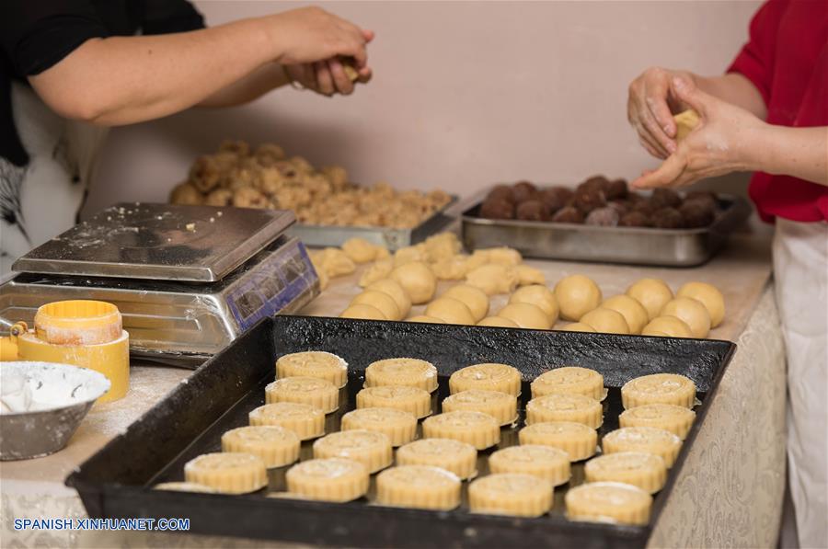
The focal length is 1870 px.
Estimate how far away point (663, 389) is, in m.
1.737
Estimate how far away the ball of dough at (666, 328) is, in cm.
197.5
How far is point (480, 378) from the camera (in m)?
1.782
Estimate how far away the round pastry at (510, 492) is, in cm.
151.6
